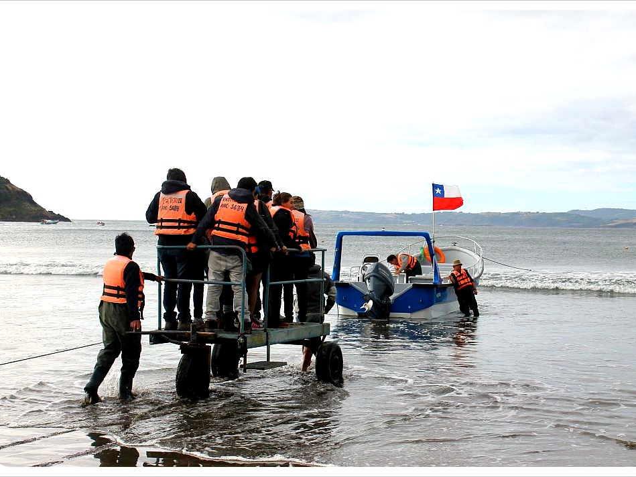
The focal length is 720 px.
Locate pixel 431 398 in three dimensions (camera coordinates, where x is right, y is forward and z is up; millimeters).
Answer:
(1422, 8999, -1995)

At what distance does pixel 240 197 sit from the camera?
8.18 m

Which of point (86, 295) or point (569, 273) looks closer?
point (86, 295)

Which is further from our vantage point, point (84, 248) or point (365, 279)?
point (84, 248)

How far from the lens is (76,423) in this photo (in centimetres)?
750

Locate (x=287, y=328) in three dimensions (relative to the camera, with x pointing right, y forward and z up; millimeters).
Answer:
(-373, 8969, -1117)

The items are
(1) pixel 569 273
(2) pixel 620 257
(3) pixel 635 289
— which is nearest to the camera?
(3) pixel 635 289

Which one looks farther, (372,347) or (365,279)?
(365,279)

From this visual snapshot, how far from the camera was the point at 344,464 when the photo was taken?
20.7ft

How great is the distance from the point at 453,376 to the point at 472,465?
4.22m

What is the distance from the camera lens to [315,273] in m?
10.3

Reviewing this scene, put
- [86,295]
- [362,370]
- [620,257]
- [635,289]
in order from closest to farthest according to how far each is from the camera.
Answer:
[362,370] → [86,295] → [635,289] → [620,257]

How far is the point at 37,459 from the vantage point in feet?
20.8

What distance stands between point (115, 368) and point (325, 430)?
13.8 ft

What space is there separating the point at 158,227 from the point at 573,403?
5.45m

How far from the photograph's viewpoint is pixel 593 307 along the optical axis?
21.7 metres

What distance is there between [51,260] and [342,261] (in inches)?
735

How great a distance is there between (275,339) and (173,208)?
195 centimetres

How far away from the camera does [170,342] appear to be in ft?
26.7

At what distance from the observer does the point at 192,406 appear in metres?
8.22

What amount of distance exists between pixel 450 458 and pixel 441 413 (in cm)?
171

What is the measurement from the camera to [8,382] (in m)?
9.59

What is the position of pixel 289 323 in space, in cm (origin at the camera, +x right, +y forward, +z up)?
(-38, 952, -112)
